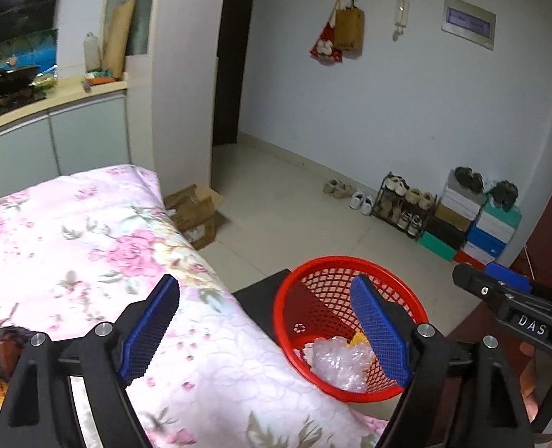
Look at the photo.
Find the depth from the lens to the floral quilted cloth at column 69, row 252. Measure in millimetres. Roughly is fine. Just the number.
243
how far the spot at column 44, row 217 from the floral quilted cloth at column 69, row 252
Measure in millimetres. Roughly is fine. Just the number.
110
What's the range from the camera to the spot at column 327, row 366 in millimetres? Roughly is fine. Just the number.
303
